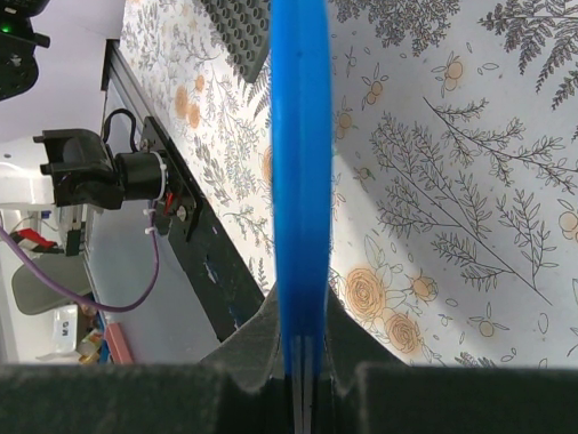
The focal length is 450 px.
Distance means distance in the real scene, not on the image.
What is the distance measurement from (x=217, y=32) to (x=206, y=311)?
1.045ft

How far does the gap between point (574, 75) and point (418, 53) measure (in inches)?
3.72

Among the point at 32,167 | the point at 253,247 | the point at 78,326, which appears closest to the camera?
the point at 253,247

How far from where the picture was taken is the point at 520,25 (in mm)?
222

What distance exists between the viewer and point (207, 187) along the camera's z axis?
520mm

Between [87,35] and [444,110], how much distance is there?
67.5 cm

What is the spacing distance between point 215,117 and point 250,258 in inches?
6.27

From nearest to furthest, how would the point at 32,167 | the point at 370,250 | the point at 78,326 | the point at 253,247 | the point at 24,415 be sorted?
1. the point at 24,415
2. the point at 370,250
3. the point at 253,247
4. the point at 32,167
5. the point at 78,326

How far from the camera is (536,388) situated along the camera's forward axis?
0.03 meters

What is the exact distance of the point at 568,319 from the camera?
0.21 m

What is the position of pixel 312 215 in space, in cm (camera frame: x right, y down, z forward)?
(0.3, 0.0, 6.4)

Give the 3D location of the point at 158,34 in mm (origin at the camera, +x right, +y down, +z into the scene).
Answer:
(-172, -239, 601)

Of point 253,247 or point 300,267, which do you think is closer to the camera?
point 300,267

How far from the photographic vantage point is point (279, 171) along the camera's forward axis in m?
0.06

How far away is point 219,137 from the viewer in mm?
487

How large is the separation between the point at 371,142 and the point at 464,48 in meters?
0.09

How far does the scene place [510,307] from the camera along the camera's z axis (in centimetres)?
23.7

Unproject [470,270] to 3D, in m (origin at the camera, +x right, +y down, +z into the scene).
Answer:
(0.105, 0.031, 0.255)

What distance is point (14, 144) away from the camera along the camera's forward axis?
50.1 cm

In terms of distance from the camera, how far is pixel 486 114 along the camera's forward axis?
0.24 meters

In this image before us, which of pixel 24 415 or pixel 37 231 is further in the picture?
pixel 37 231

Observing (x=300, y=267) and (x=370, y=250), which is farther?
(x=370, y=250)

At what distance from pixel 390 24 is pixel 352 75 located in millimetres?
44
